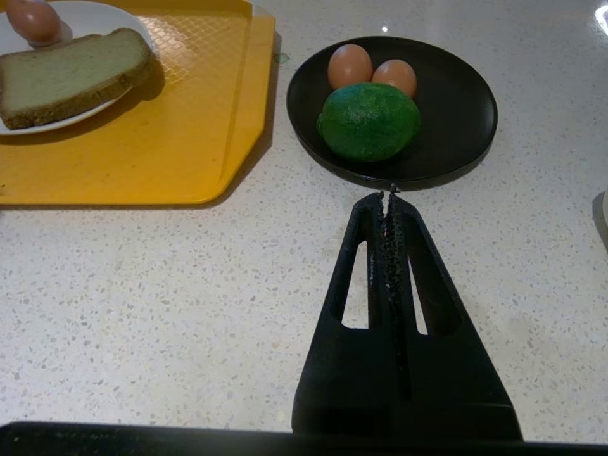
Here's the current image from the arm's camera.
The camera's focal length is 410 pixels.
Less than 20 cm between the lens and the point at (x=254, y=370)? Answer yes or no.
no
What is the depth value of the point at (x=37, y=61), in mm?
Maybe 411 mm.
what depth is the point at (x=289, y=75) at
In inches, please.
About 17.1 in.
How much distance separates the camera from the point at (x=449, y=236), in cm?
About 32.4 cm.
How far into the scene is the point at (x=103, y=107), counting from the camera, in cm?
It's 39.1 cm away.
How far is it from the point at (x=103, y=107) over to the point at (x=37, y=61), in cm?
Roughly 8.7 cm.
